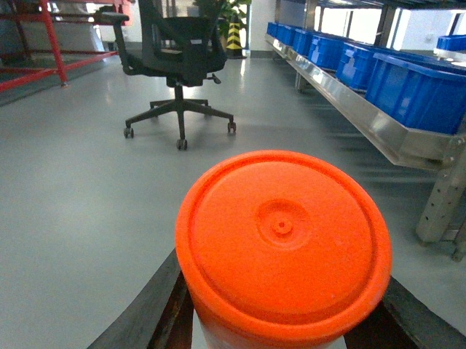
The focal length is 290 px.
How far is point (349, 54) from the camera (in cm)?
131.1
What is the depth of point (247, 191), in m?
0.068
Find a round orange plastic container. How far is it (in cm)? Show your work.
Location: (284, 250)
Edges: (176, 249), (390, 249)
Size in the image = 390 - 176 = 214 px
Physical size ≈ 4.7 cm
Depth = focal length * physical size / size in the image = 290 * 4.7 / 214 = 6.4 cm
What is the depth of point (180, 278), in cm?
7.2
